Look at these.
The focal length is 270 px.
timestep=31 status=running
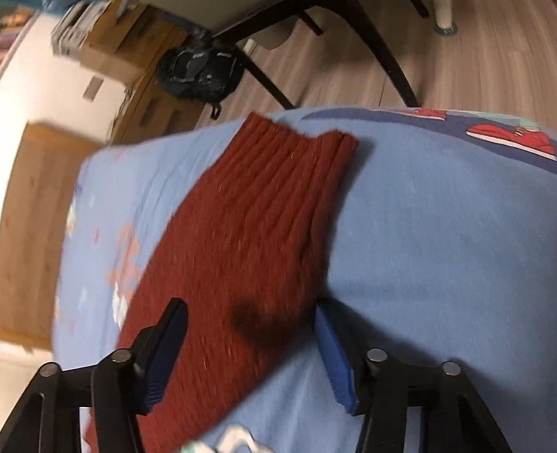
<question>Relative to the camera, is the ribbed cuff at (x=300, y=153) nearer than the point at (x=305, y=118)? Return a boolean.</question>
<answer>True</answer>
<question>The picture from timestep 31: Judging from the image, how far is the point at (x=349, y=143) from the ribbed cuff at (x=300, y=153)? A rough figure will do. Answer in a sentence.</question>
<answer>Measured in 3D, the distance from the point at (x=349, y=143) to the ribbed cuff at (x=300, y=153) is 31 mm.</answer>
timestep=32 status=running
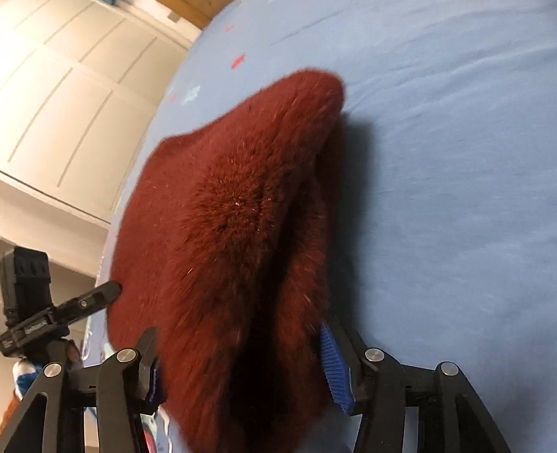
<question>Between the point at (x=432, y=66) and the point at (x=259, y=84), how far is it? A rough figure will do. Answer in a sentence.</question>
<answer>The direct distance between the point at (x=259, y=84) and the point at (x=432, y=66) works out to 222 mm.</answer>
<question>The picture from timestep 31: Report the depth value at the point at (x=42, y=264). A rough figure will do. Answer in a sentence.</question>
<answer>The depth of the point at (x=42, y=264) is 1200 mm.</answer>
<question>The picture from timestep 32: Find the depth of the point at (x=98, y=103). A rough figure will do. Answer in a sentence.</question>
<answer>The camera is separated from the point at (x=98, y=103) by 1055 mm.</answer>
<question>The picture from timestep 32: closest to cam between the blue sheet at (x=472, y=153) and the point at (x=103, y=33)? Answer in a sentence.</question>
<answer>Out of the blue sheet at (x=472, y=153) and the point at (x=103, y=33), closest to the camera is the blue sheet at (x=472, y=153).</answer>
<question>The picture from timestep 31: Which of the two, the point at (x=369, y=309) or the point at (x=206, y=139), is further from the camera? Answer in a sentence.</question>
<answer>Between the point at (x=206, y=139) and the point at (x=369, y=309), the one that lies farther from the camera is the point at (x=206, y=139).</answer>
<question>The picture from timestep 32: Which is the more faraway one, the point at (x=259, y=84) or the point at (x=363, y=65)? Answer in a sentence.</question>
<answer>Between the point at (x=259, y=84) and the point at (x=363, y=65), the one lying at greater depth is the point at (x=259, y=84).</answer>
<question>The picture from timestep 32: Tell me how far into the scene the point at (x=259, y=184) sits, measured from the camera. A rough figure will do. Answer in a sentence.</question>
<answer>The estimated depth of the point at (x=259, y=184) from the camera is 103 mm.</answer>
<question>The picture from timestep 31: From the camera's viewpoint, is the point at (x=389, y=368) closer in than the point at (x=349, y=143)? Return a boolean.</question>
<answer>True</answer>
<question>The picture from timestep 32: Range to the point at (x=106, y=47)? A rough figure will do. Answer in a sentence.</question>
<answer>In camera coordinates, the point at (x=106, y=47) has a depth of 1086 mm.</answer>
